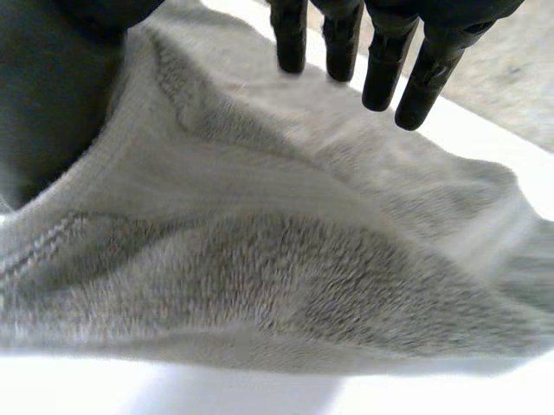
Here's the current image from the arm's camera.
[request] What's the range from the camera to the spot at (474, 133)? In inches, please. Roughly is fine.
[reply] 19 in
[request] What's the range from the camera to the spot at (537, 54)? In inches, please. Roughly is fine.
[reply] 19 in
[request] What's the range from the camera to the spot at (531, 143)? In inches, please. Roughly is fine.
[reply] 20 in
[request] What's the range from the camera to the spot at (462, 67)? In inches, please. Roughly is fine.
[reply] 21 in
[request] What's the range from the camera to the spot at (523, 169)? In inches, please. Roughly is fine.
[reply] 17 in
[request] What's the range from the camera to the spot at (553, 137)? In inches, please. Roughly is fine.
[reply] 19 in
